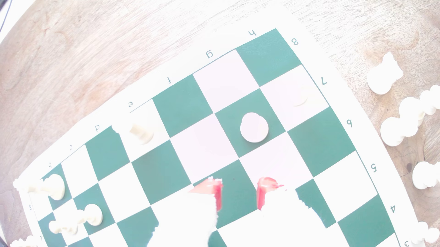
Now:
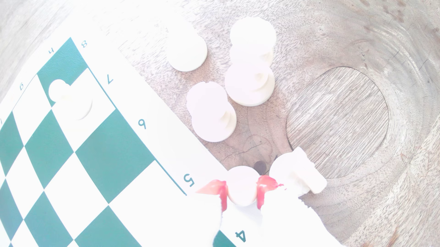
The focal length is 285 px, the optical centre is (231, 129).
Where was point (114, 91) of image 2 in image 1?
[327, 92]
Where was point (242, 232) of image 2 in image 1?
[393, 207]
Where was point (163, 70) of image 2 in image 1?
[363, 88]
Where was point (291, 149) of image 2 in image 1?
[424, 159]
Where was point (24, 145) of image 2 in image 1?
[214, 113]
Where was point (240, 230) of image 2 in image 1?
[393, 205]
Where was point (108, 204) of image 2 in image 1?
[313, 177]
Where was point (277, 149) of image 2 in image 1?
[418, 158]
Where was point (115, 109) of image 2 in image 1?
[329, 106]
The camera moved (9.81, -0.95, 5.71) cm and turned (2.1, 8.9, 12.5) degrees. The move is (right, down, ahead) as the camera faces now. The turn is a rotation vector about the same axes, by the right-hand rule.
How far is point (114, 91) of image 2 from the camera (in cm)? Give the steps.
In image 1: (327, 92)
Lens distortion: too large to triangulate
Estimated depth: about 14.5 cm
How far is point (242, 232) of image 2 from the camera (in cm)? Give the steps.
In image 1: (393, 207)
Lens distortion: too large to triangulate
Estimated depth: about 12.7 cm
